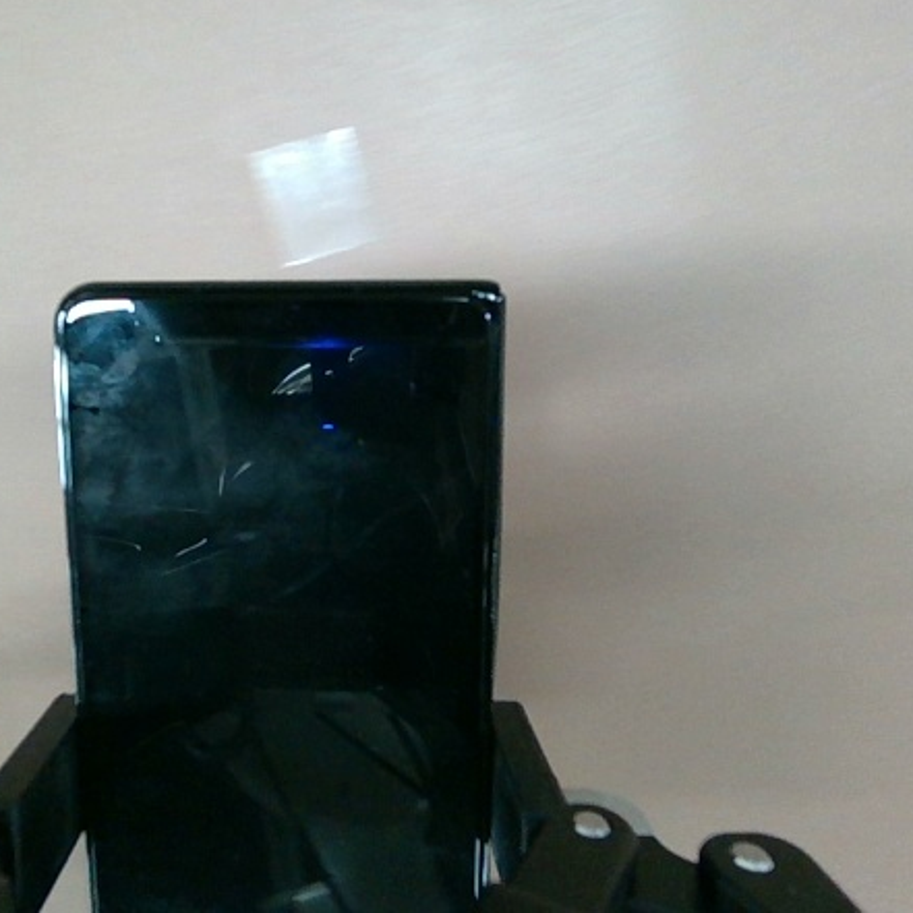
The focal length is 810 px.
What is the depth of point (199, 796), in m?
0.132
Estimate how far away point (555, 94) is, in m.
0.196
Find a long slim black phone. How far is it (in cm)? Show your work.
Position in the image: (280, 448)
Opposite edges: (75, 597), (493, 597)
Size in pixels = 493 - 75 = 418 px
True size ≈ 6.6 cm
Depth = focal length · true size / size in pixels = 810 · 6.6 / 418 = 12.8 cm
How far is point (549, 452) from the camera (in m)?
0.218
